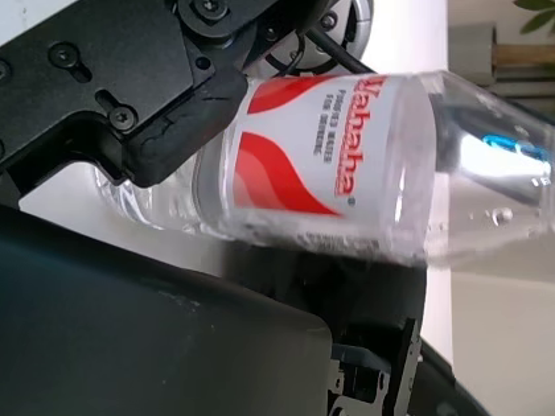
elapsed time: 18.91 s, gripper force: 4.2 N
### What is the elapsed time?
18.91 s

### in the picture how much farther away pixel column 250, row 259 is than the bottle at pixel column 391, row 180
Pixel column 250, row 259 is farther from the camera than the bottle at pixel column 391, row 180 by 13.6 cm.

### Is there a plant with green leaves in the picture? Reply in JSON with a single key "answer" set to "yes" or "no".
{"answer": "yes"}

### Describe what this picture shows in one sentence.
A clear plastic bottle with a red and white label lies sideways beside black gripper parts, with a white surface and part of a plant in the background.

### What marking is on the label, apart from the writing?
Red wavy shapes on white

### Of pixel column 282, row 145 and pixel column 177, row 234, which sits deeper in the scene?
Checking pixel column 282, row 145 against pixel column 177, row 234, the farther from the camera turns out to be pixel column 177, row 234.

